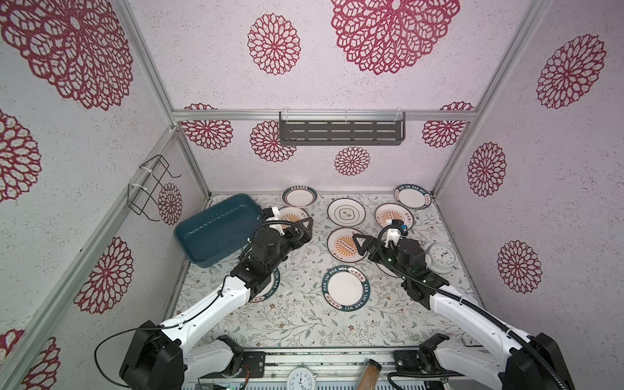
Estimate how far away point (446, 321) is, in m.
0.842
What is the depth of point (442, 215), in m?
1.218
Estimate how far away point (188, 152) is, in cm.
106.1
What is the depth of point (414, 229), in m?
1.103
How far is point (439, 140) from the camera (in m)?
1.074
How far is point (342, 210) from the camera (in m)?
1.167
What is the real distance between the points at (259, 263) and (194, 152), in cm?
75.7
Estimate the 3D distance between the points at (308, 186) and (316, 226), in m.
0.256
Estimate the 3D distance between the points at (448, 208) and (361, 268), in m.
0.604
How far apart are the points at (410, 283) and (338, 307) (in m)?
0.327
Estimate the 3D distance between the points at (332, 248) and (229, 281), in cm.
55.2
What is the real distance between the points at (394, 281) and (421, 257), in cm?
37.5
